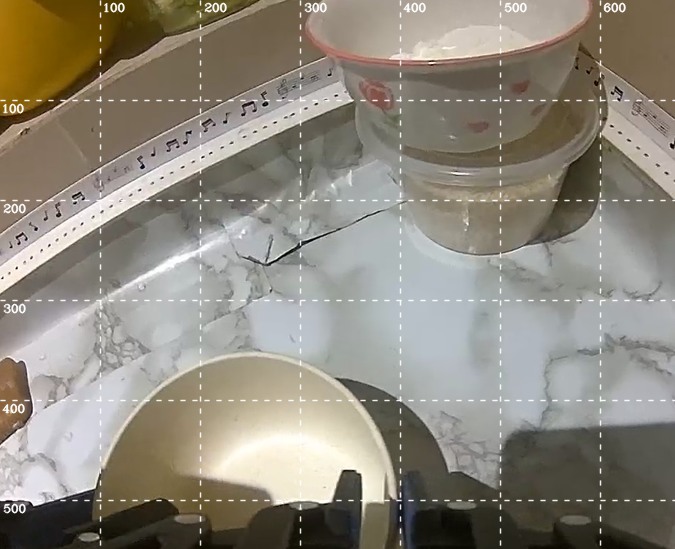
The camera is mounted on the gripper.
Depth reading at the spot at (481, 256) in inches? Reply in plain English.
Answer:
The camera sees the spot at (481, 256) at a depth of 10.3 inches.
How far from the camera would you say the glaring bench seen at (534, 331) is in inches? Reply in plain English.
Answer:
The glaring bench seen at (534, 331) sits 9.0 inches from the camera.
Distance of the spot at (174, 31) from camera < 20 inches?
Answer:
yes
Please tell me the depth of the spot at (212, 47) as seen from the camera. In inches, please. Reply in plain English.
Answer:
The spot at (212, 47) appears at a camera distance of 9.7 inches.
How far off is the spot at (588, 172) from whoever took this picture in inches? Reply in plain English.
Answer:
Looking through the camera, the spot at (588, 172) is about 9.7 inches away.
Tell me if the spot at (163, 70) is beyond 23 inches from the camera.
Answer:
no
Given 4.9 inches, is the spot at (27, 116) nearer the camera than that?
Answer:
no
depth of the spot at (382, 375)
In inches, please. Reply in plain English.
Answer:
The spot at (382, 375) lies at roughly 9.2 inches from the camera.
